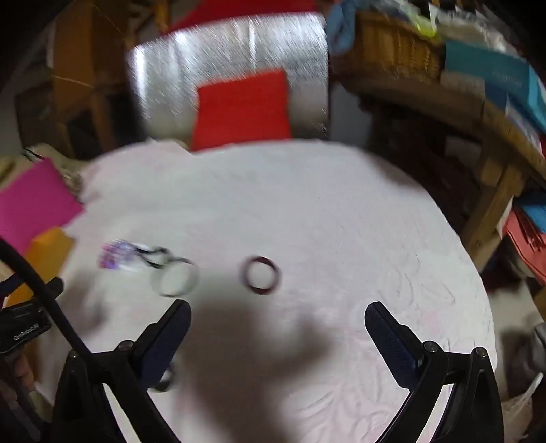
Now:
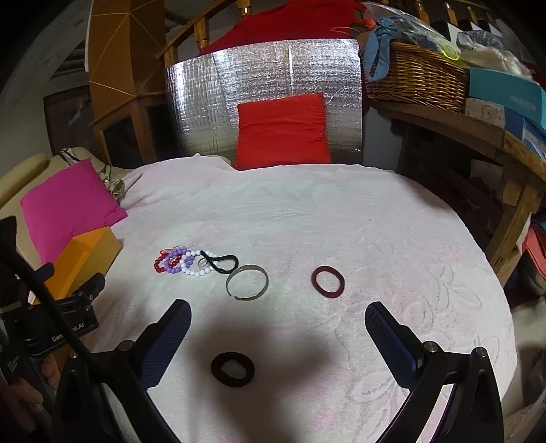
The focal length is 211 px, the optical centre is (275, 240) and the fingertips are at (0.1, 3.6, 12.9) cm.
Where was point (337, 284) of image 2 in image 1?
[270, 276]
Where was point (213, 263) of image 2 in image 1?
[147, 257]
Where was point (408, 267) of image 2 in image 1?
[363, 256]
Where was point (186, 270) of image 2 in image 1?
[124, 266]
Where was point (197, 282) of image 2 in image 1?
[132, 278]
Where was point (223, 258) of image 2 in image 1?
[157, 252]
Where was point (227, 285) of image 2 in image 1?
[158, 280]
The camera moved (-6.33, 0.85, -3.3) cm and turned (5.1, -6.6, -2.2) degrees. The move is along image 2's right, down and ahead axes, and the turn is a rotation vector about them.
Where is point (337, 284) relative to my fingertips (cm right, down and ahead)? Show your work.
Match in image 1: (270, 276)
Lens distortion: small
Without the rotation = (270, 276) rotated by (-5.1, 6.6, 2.2) degrees = (293, 296)
Shift in x = 293 - 337 = -44 px
Pixels from centre = 293 - 275 = 18 px
Depth = (focal length × move right - pixels from centre × move ahead) / shift = (211 × (-6.33) - 18 × (-3.3)) / (-44) = (-1335.63 - (-59.4)) / (-44) = -1276.23 / (-44) = 29.0 cm
Right of the camera ≈ 8.9 cm
Down from the camera ≈ 6.4 cm
Offset = (right, down, depth) - fingertips = (8.9, 6.4, 29.0) - (0.1, 3.6, 12.9) = (8.8, 2.8, 16.1) cm
Would the fingertips close on that exact spot? no
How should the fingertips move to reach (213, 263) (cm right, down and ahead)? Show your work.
Match in image 1: (147, 257)
Lens distortion: too large to triangulate
Depth ≈ 33.3 cm
Right of the camera ≈ -10.3 cm
Down from the camera ≈ 3.8 cm
Offset = (right, down, depth) - fingertips = (-10.3, 3.8, 33.3) - (0.1, 3.6, 12.9) = (-10.4, 0.2, 20.4) cm
Would the fingertips close on that exact spot? no
